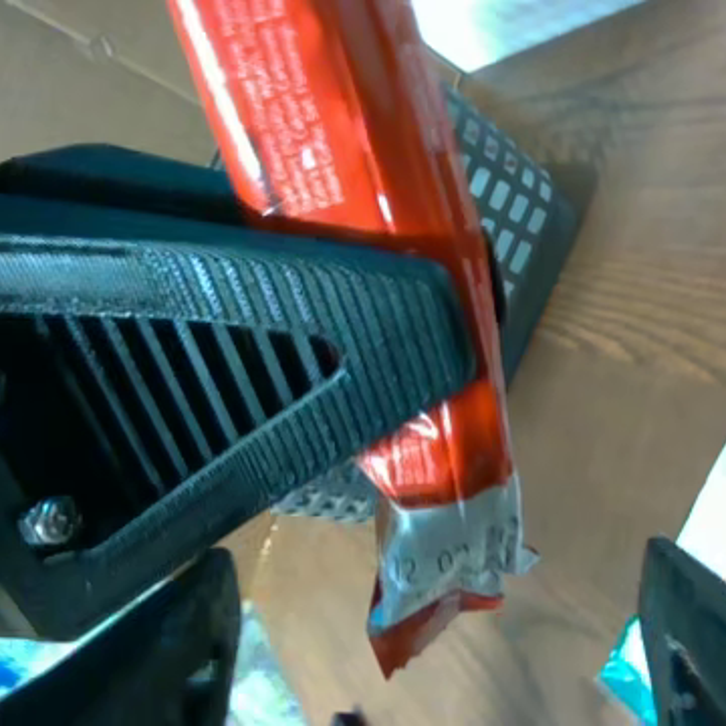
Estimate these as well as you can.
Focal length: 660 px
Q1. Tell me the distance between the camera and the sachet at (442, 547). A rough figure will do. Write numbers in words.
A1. Nine centimetres

